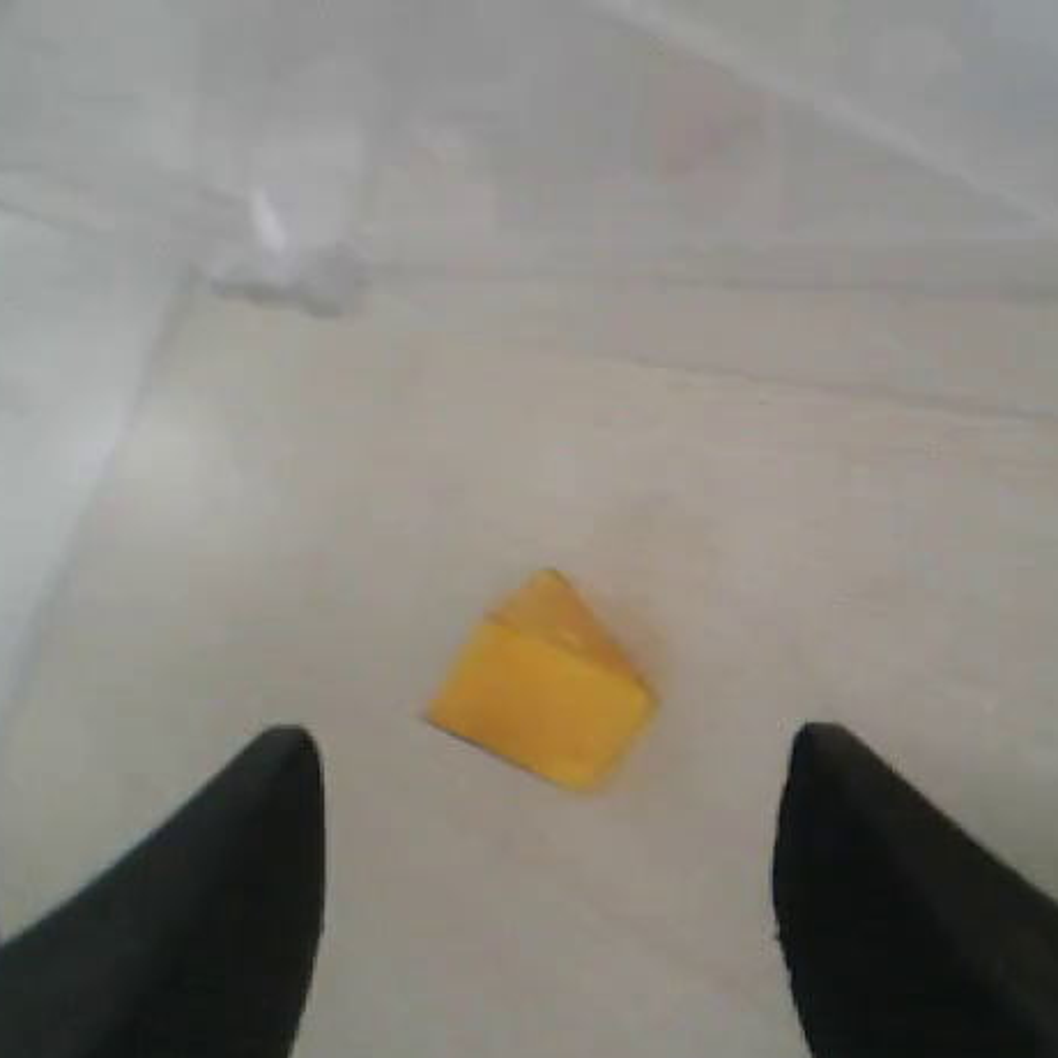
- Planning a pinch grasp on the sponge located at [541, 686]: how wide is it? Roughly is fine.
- Best guess: 2 in.
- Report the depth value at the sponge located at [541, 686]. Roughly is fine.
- It's roughly 11 in from the lens.
